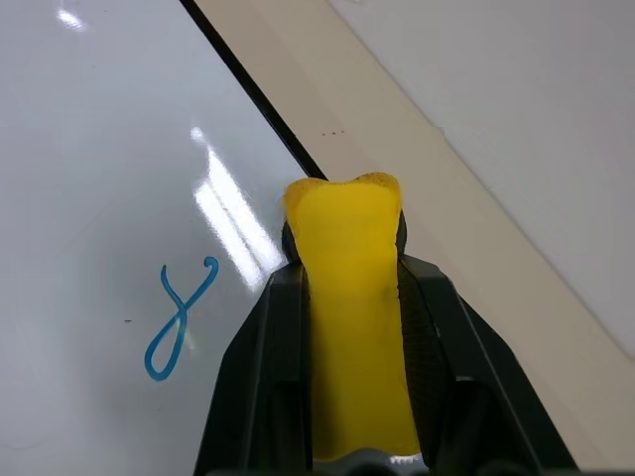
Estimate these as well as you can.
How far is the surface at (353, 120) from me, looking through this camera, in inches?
5.5 inches
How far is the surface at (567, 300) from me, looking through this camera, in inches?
5.1 inches
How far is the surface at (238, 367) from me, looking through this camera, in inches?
2.6 inches
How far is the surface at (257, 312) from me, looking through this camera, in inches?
3.0 inches
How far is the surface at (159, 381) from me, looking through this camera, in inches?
4.4 inches
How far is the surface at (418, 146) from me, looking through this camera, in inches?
5.6 inches
